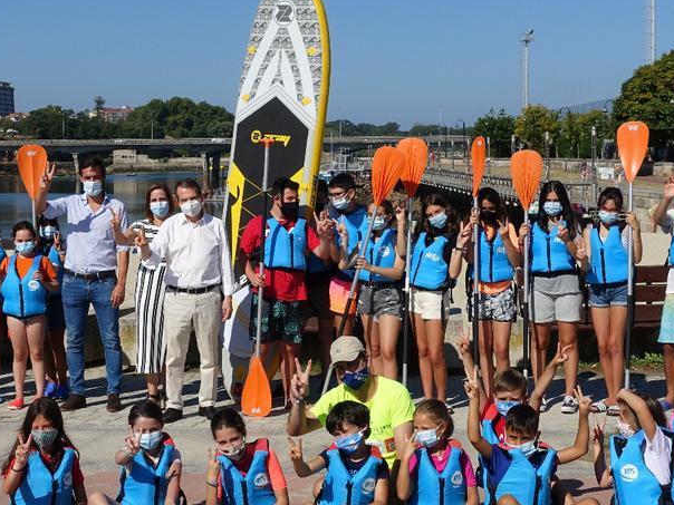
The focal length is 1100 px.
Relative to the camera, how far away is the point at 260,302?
852 cm

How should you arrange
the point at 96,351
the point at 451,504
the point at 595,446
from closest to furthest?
1. the point at 451,504
2. the point at 595,446
3. the point at 96,351

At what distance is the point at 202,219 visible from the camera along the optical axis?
28.1 feet

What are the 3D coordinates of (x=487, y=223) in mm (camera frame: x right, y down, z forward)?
(1153, -224, 8476)

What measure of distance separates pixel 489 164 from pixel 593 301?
177 feet

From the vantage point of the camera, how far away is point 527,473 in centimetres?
578

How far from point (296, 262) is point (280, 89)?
2.18m

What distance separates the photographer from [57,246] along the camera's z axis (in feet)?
30.2

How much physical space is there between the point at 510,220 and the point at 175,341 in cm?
276

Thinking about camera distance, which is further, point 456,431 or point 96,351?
point 96,351

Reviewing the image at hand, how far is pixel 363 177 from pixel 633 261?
6256cm

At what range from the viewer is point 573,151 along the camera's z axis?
74.1 m

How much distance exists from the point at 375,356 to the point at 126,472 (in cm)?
312

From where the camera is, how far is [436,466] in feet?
18.8

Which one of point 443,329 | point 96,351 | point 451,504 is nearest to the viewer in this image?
point 451,504

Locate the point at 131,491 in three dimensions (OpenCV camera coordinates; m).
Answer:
(-1.09, 1.26, 5.78)

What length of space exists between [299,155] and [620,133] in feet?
9.17

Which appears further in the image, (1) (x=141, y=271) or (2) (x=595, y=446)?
(1) (x=141, y=271)

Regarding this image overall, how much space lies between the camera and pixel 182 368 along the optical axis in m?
8.63

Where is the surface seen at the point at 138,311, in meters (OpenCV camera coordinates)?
(-1.58, 0.47, 8.72)

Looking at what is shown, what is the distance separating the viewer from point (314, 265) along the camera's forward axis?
880 centimetres

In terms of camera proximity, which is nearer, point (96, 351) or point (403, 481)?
point (403, 481)

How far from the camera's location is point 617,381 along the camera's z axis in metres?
8.63
